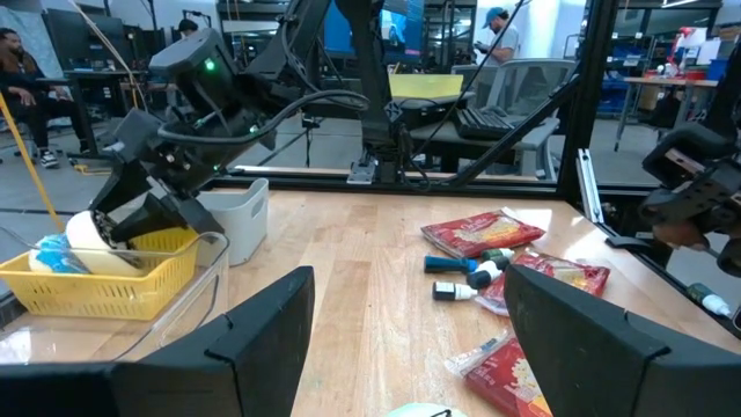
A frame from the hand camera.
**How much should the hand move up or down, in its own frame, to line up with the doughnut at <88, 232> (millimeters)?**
Down 88 millimeters.

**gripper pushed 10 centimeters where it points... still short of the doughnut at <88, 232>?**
Yes.

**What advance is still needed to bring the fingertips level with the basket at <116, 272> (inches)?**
9.1 inches.

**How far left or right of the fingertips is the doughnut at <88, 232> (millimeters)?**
Left 293 millimeters.

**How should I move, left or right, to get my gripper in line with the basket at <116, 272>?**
Left.

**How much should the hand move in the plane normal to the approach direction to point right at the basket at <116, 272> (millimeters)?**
Left 269 millimeters, down 129 millimeters.

